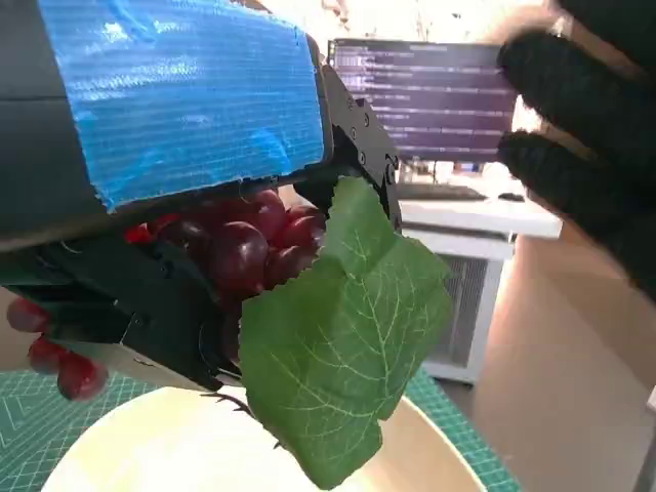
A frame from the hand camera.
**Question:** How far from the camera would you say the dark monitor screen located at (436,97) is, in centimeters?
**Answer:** 123.8 centimetres.

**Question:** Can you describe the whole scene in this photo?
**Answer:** A black gripper with blue tape on it is close to the camera, with dark red grapes and a green leaf at its jaws. Below is a round cream dish on a green mat with grid lines. In the bright background, a dark monitor stands on a white desk.

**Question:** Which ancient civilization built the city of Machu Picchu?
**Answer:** The Inca

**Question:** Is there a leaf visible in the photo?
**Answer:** Yes, there is.

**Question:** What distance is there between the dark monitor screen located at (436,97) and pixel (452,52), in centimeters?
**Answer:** 13.2 centimetres.

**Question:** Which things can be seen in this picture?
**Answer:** There are red grapes, a green leaf, a black gripper with blue tape, a cream dish, a green mat, a monitor and a white desk.

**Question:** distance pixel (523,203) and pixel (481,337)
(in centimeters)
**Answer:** 49.8 centimetres.

